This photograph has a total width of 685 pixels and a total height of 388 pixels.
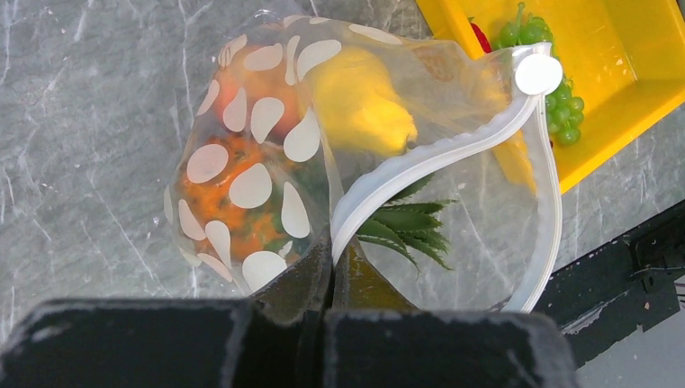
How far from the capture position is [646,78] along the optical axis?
43.2 centimetres

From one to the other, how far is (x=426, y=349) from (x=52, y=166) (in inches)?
14.20

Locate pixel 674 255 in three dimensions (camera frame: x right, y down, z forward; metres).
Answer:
(0.408, 0.075, 0.458)

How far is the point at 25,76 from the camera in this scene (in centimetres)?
30.0

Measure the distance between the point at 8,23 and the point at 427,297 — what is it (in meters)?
0.418

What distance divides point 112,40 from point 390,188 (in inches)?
11.99

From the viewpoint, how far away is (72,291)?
1.024 ft

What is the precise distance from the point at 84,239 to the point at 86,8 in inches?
7.16

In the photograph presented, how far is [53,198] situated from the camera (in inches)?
12.09

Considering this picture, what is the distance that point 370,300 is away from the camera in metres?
0.080

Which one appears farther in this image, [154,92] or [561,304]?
[561,304]

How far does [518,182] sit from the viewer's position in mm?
411

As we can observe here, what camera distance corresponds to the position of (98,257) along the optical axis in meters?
0.316

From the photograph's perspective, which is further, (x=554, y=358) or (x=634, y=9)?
(x=634, y=9)

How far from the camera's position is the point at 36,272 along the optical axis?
1.004 feet

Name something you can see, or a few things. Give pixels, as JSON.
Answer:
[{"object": "zipper", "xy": [444, 145]}]

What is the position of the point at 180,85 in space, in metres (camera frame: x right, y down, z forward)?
(-0.135, -0.091, 0.327)

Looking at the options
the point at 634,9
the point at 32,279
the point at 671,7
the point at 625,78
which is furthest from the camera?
the point at 625,78
